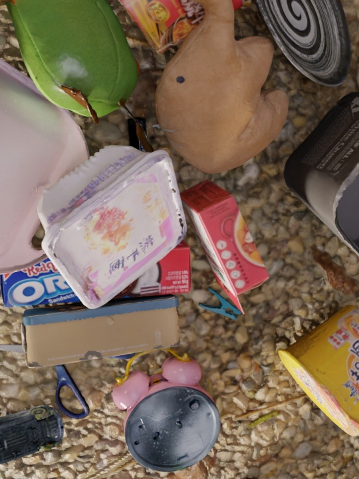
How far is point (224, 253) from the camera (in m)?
0.667
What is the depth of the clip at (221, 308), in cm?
76.2
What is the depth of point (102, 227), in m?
0.562
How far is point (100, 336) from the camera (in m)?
0.657
